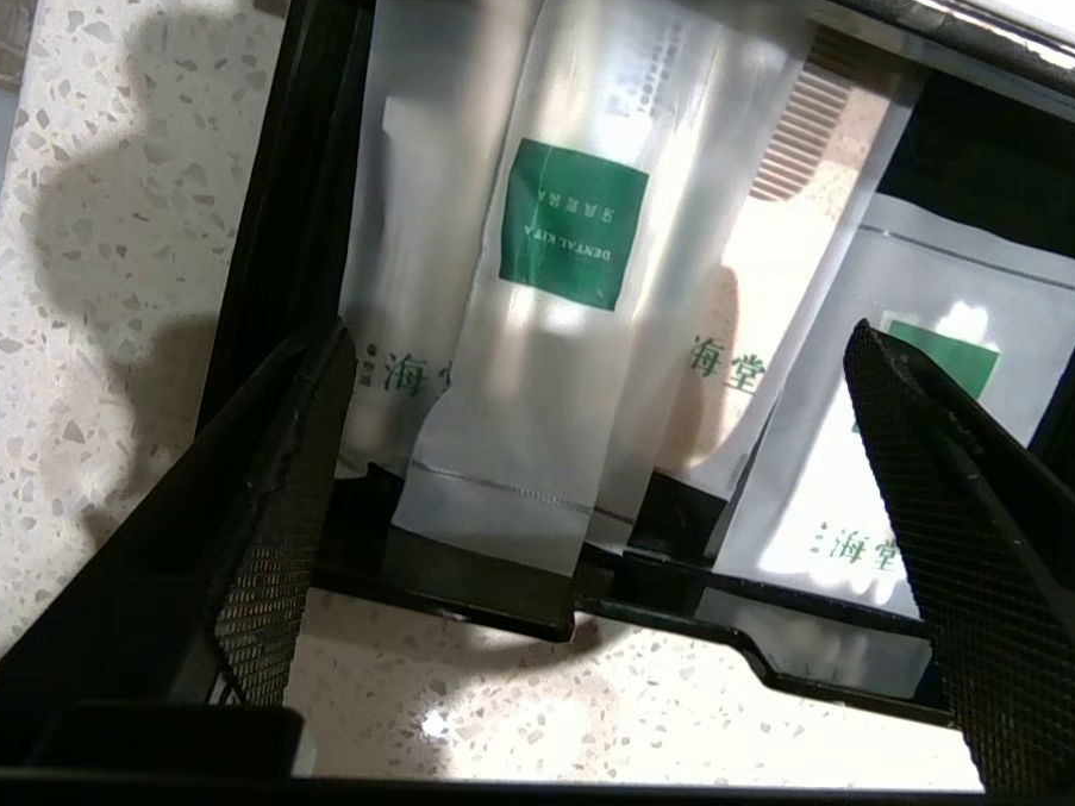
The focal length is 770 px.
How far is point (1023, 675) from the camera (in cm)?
7.8
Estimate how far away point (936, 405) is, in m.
0.11
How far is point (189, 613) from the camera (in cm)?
7.2
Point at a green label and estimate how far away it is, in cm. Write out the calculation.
Position in the image: (572, 191)
Opposite edges: (550, 292), (585, 153)
Apparent span = √((585 - 550)² + (292 - 153)²) = 143 px
Physical span ≈ 2.8 cm
Distance from the camera = focal length · physical span / apparent span = 770 · 2.8 / 143 = 15.1 cm
